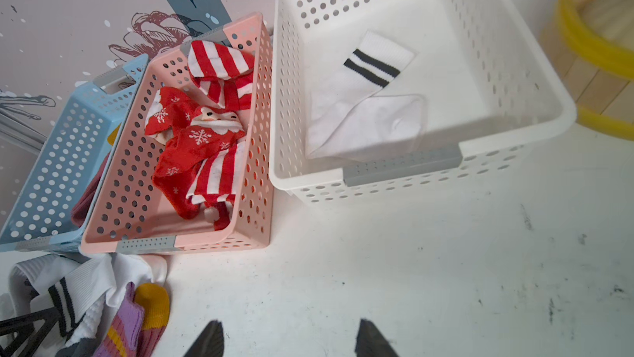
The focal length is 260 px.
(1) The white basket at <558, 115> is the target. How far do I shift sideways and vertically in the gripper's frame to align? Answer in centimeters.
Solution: right by 17.0 centimeters, up by 5.1 centimeters
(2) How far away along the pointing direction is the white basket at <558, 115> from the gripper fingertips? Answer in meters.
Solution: ~0.104 meters
